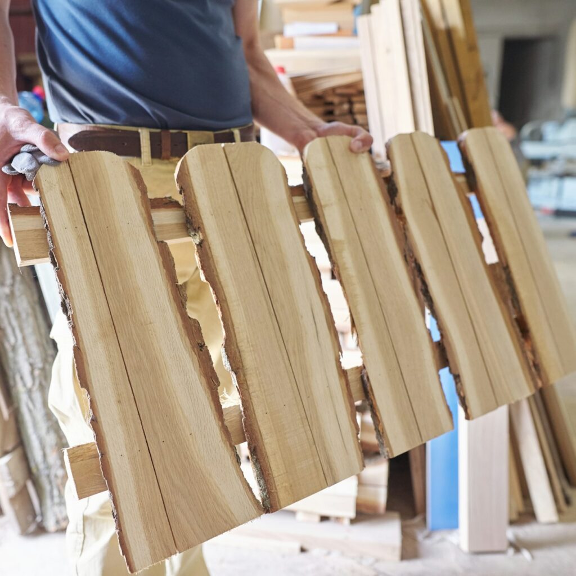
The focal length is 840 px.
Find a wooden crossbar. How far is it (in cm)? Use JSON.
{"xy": [161, 218], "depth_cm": 131.0}
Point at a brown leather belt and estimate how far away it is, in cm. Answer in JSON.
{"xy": [158, 139], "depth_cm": 155.2}
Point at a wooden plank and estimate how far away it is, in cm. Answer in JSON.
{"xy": [140, 365], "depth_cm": 123.5}
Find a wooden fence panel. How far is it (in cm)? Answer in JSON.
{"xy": [271, 322], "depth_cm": 132.6}
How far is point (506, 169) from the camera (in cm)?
166.6
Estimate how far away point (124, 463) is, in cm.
120.5
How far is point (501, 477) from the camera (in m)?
2.230
